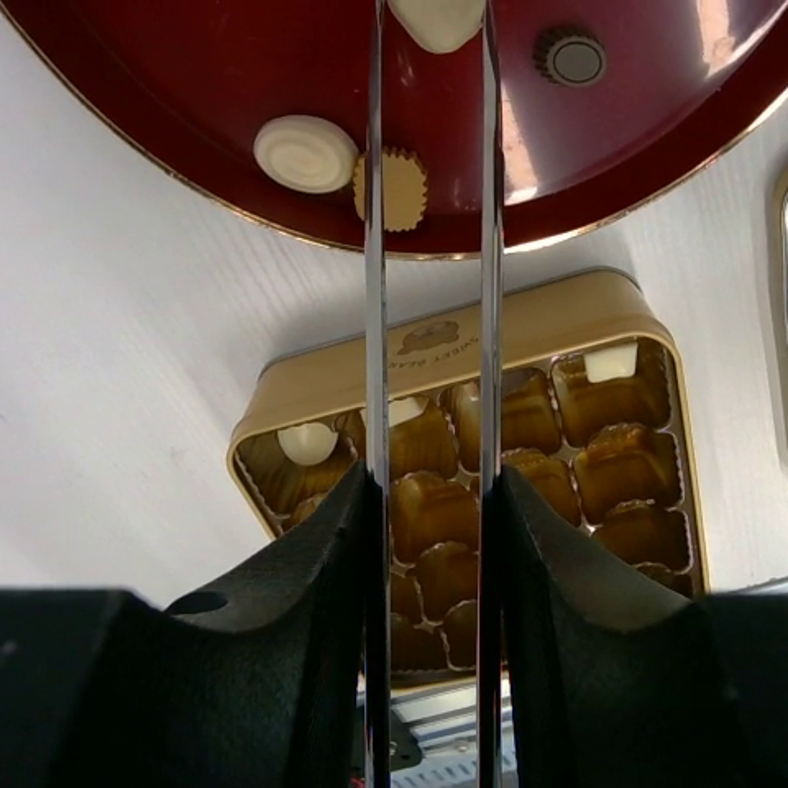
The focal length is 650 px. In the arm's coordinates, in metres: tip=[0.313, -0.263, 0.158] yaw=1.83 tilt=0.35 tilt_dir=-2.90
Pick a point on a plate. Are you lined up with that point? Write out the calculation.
Plate: at (186, 77)
Going straight down, the gripper lands at: (435, 269)
Error right in the picture ≈ -0.089 m
Error up in the picture ≈ 0.074 m
Picture right, in the arm's axes = (cos(yaw), sin(yaw)) = (cos(1.83), sin(1.83)) = (-0.256, 0.967)
Picture up, in the arm's axes = (-sin(yaw), cos(yaw)) = (-0.967, -0.256)
Move = error right * picture right + error up * picture up = -0.089 * (-0.256, 0.967) + 0.074 * (-0.967, -0.256) = (-0.049, -0.105) m
Goal = tip + move = (0.313, -0.263) + (-0.049, -0.105) = (0.264, -0.368) m
Distance to move = sqrt((-0.049)^2 + (-0.105)^2) = 0.116 m
Lined up (within 0.02 m)? 0.116 >= 0.02, so no
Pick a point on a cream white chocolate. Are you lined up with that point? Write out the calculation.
Cream white chocolate: at (616, 361)
Going straight down, the gripper lands at: (435, 269)
Error right in the picture ≈ 0.071 m
Error up in the picture ≈ -0.023 m
Picture right, in the arm's axes = (cos(yaw), sin(yaw)) = (cos(1.83), sin(1.83)) = (-0.256, 0.967)
Picture up, in the arm's axes = (-sin(yaw), cos(yaw)) = (-0.967, -0.256)
Move = error right * picture right + error up * picture up = 0.071 * (-0.256, 0.967) + (-0.023) * (-0.967, -0.256) = (0.004, 0.075) m
Goal = tip + move = (0.313, -0.263) + (0.004, 0.075) = (0.317, -0.188) m
Distance to move = sqrt(0.004^2 + 0.075^2) = 0.075 m
Lined up (within 0.02 m)? 0.075 >= 0.02, so no
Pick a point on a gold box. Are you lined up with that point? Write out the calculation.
Gold box: at (590, 467)
Going straight down, the gripper lands at: (435, 269)
Error right in the picture ≈ 0.072 m
Error up in the picture ≈ -0.087 m
Picture right, in the arm's axes = (cos(yaw), sin(yaw)) = (cos(1.83), sin(1.83)) = (-0.256, 0.967)
Picture up, in the arm's axes = (-sin(yaw), cos(yaw)) = (-0.967, -0.256)
Move = error right * picture right + error up * picture up = 0.072 * (-0.256, 0.967) + (-0.087) * (-0.967, -0.256) = (0.066, 0.092) m
Goal = tip + move = (0.313, -0.263) + (0.066, 0.092) = (0.379, -0.171) m
Distance to move = sqrt(0.066^2 + 0.092^2) = 0.113 m
Lined up (within 0.02 m)? 0.113 >= 0.02, so no
